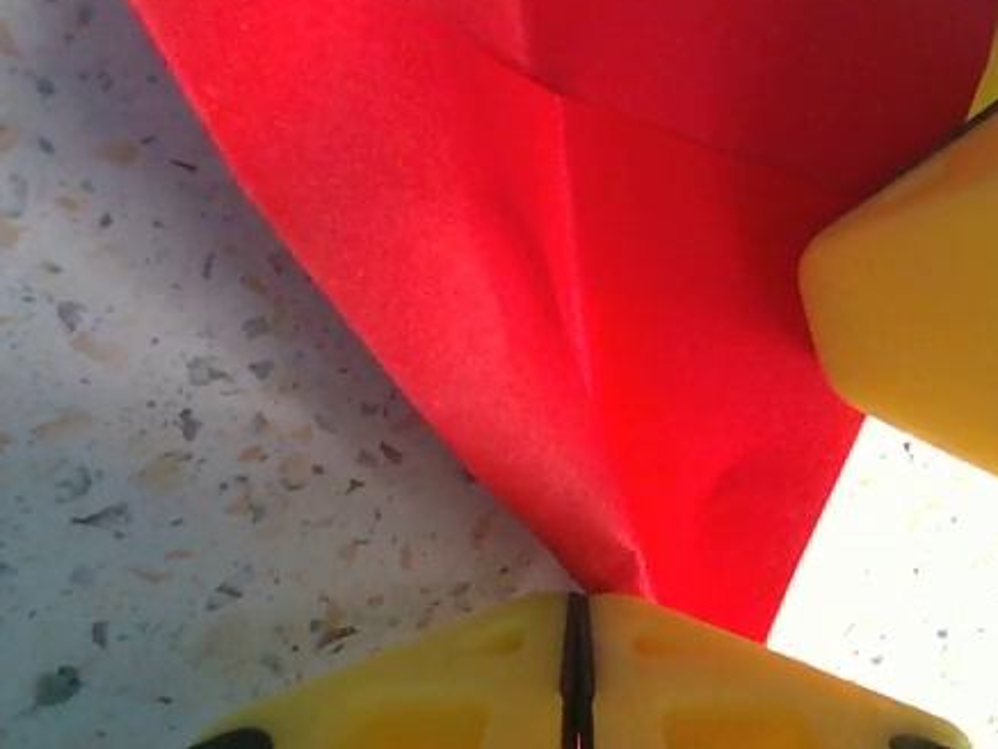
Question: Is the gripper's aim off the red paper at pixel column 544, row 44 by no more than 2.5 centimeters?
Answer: no

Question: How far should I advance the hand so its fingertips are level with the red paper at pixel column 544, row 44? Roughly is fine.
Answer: 2 centimeters

